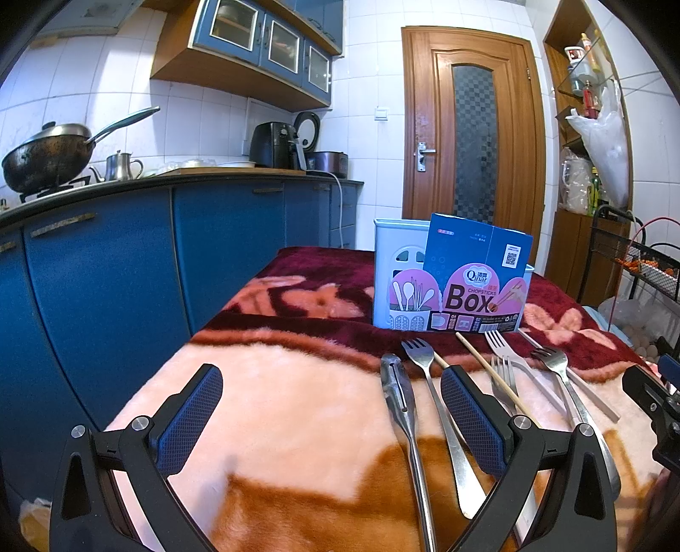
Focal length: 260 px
**Question:** Range to the point at (311, 137)?
**Answer:** 1458 mm.

**Question:** What's the range from the camera to the point at (404, 195)?
**Answer:** 1437 mm.

**Question:** Camera-to-point at (436, 277) range?
**Answer:** 241 mm.

**Question:** The point at (434, 440) closer than 310 mm to the lens?
**Answer:** Yep.

**Question:** What is the true 3D distance from the point at (146, 214) to the point at (404, 195)?
**Answer:** 1342 mm.

**Question:** What's the camera's distance to the point at (146, 214)?
**Answer:** 456 mm.

**Question:** Kindly provide the distance between the point at (199, 97) and the point at (311, 137).
**Answer:** 767 mm.

**Question:** How far back from the lens is the point at (199, 97)?
**Answer:** 879 mm.

